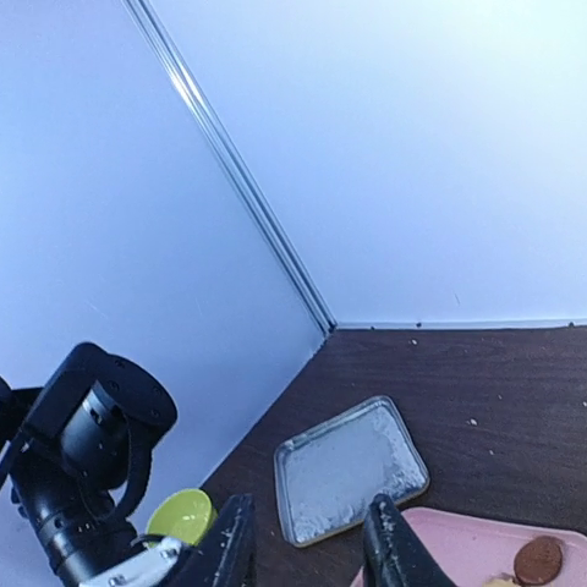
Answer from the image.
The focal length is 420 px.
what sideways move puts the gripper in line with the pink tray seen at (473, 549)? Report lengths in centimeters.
16 right
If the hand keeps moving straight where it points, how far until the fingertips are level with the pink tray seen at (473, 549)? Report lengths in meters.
0.13
